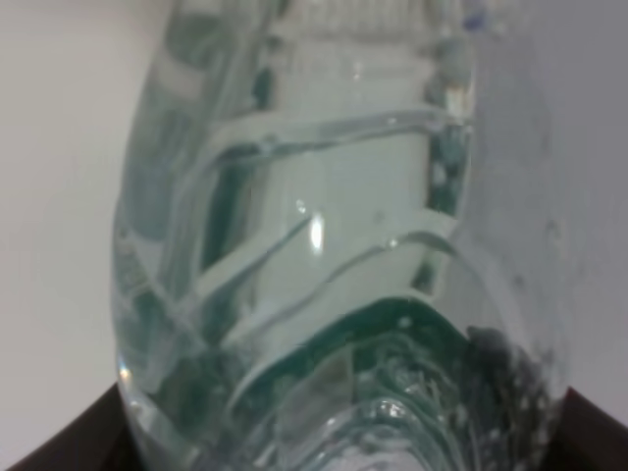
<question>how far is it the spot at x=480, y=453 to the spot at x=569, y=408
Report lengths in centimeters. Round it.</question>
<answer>Just about 3cm.</answer>
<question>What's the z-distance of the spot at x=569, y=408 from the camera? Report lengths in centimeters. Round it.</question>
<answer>It's roughly 9cm from the lens.</answer>
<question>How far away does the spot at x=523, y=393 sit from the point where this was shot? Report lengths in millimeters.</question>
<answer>About 91mm.</answer>
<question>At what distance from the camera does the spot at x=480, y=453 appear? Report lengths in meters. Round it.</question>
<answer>It's 0.11m away.</answer>
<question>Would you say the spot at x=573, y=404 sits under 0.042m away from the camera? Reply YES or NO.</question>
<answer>NO</answer>
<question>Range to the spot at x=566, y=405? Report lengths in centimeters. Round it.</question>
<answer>Approximately 9cm.</answer>
